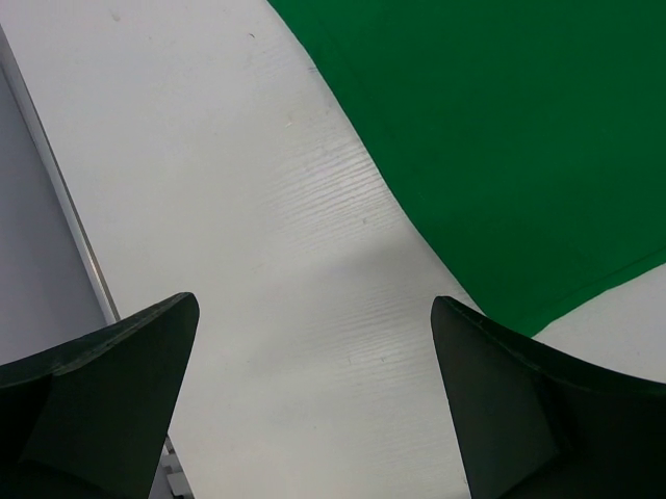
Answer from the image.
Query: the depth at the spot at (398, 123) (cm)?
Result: Roughly 27.0 centimetres
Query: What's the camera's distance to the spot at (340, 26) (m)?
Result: Roughly 0.271 metres
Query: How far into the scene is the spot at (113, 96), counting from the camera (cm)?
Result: Roughly 31.6 centimetres
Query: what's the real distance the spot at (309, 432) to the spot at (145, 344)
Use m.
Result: Roughly 0.240 metres
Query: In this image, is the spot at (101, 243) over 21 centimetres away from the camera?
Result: Yes
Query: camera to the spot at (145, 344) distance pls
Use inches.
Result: Roughly 4.3 inches
